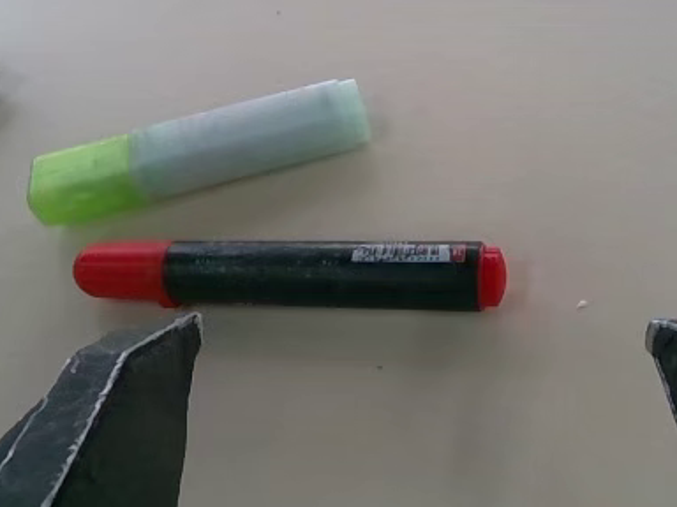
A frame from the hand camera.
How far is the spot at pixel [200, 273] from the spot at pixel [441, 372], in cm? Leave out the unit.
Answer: 7.3
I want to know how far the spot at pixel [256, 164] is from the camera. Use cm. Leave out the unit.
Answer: 22.3
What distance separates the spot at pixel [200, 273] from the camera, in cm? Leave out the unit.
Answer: 19.7
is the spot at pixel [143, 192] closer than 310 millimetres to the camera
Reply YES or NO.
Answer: YES
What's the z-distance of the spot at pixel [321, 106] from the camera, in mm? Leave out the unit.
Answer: 223
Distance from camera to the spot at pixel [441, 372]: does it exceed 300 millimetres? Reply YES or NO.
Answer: NO
